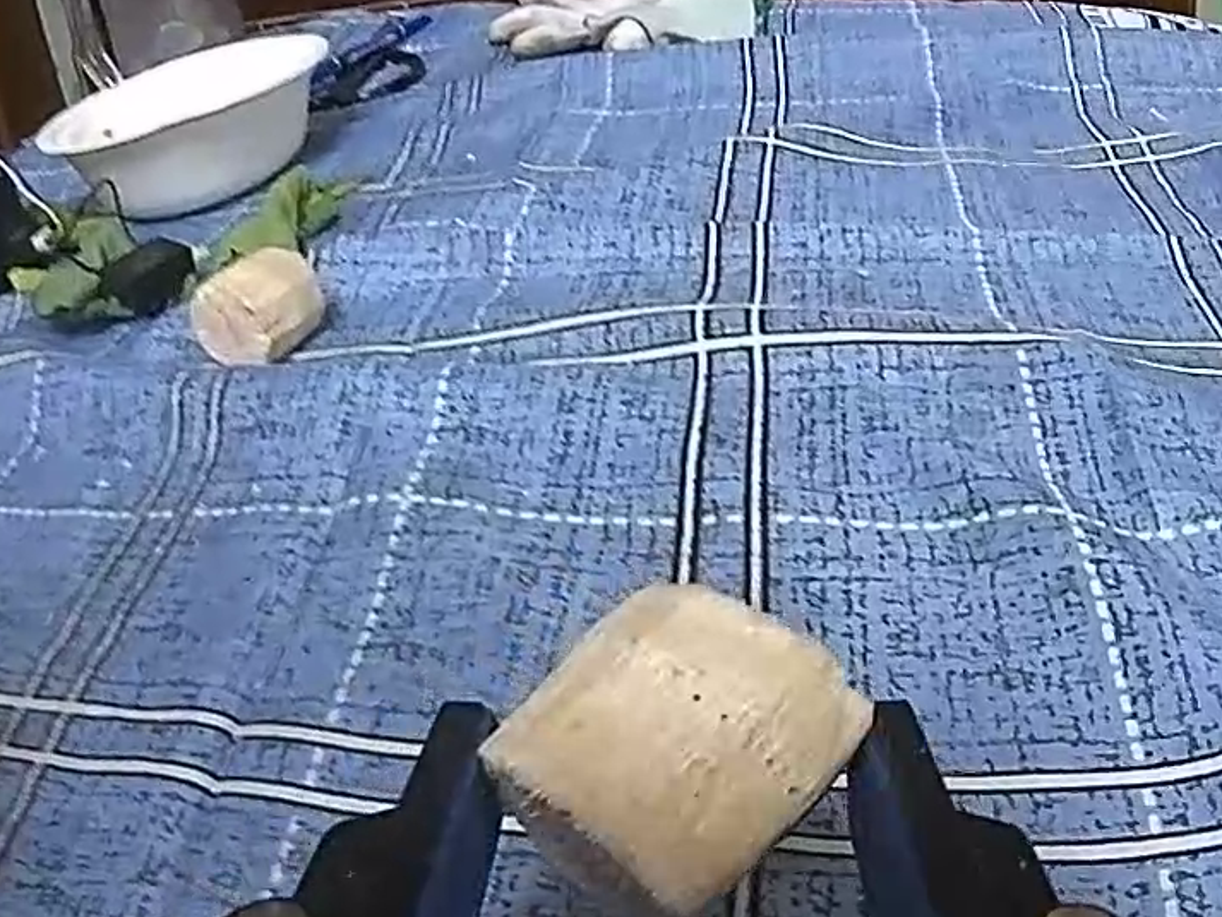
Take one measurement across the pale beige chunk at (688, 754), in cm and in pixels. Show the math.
Actual size ≈ 3.0 cm
Edge pixels: (574, 645), (777, 840)
Apparent size = √((777 - 574)² + (840 - 645)²) = 281 px
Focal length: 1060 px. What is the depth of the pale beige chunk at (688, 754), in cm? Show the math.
Depth = focal length × actual size / apparent size = 1060 × 3.0 / 281 = 11.3 cm
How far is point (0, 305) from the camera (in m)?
0.386
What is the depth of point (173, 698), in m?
0.211
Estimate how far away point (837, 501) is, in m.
0.243
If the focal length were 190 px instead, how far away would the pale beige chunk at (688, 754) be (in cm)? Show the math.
Depth = focal length × actual size / apparent size = 190 × 3.0 / 281 = 2.0 cm
